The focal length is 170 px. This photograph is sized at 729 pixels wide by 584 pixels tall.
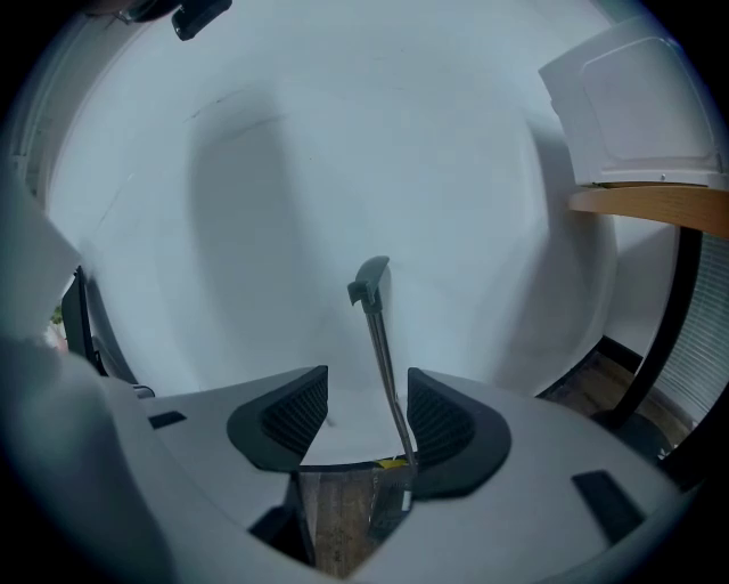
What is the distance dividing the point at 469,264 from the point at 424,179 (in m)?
0.161

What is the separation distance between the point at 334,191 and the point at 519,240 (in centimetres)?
35.7

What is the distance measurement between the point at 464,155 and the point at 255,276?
1.303 ft

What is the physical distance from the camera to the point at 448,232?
25.6cm

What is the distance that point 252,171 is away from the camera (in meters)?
0.206

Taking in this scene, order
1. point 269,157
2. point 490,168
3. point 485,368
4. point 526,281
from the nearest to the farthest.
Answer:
point 269,157
point 490,168
point 526,281
point 485,368

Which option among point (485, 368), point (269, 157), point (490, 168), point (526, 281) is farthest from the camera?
point (485, 368)

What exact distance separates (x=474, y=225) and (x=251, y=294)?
1.295 feet

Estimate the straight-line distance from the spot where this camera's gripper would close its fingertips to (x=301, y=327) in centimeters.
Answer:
20.1

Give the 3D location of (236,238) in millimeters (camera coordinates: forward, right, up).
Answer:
(231, -206, 80)

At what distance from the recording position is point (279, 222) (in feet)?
0.762

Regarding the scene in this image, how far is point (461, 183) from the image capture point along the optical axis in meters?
0.234

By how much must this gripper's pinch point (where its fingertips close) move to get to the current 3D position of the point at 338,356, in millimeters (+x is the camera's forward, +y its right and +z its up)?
(193, -42, -70)

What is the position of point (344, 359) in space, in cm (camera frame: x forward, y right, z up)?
(30.3, -3.9, -13.0)

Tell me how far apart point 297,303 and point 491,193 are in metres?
0.384

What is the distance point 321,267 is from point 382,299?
0.108 metres

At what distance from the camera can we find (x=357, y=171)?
0.221 metres

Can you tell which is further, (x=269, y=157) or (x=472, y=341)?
(x=472, y=341)

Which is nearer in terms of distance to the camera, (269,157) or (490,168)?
(269,157)

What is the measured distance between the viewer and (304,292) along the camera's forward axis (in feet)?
0.865

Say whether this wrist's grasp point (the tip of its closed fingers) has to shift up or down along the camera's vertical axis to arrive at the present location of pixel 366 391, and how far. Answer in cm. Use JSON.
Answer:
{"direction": "down", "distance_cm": 16.1}

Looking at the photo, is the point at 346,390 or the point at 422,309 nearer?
the point at 422,309

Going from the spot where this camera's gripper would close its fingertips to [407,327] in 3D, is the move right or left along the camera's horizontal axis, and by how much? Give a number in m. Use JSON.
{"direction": "right", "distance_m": 0.080}

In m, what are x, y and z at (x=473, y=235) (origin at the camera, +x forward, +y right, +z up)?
(0.260, 0.184, 0.092)

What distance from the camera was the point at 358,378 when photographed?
1.039ft

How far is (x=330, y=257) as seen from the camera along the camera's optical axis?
0.829 feet

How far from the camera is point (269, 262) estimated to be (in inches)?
9.73
